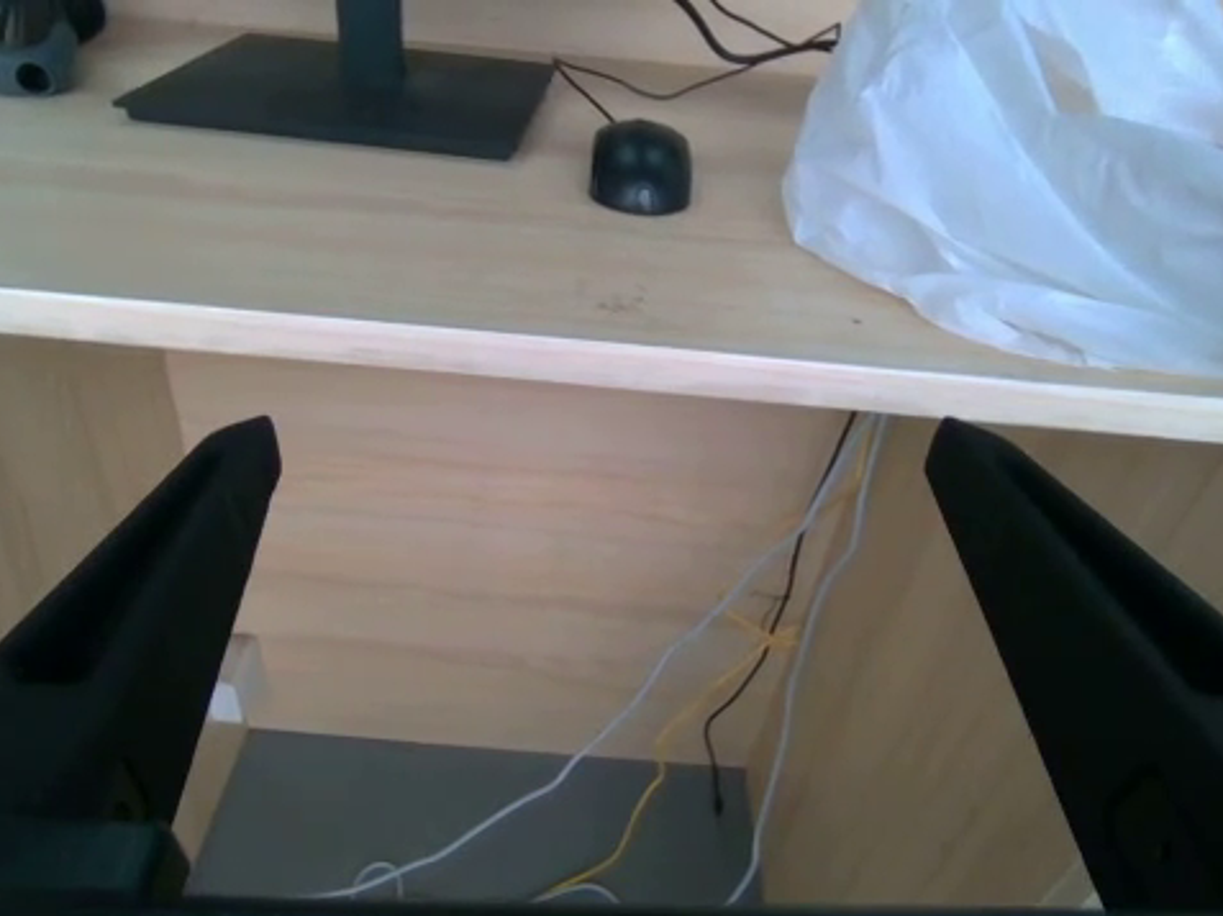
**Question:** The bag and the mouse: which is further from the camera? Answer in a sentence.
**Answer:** Of the bag and the mouse, the more distant from the viewpoint is the mouse.

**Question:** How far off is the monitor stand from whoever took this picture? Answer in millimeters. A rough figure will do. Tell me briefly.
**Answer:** The depth of the monitor stand is 487 mm.

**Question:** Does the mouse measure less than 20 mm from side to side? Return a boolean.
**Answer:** false

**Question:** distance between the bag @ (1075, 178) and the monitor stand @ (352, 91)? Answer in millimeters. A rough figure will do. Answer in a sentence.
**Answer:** The distance of the bag @ (1075, 178) from the monitor stand @ (352, 91) is about 378 mm.

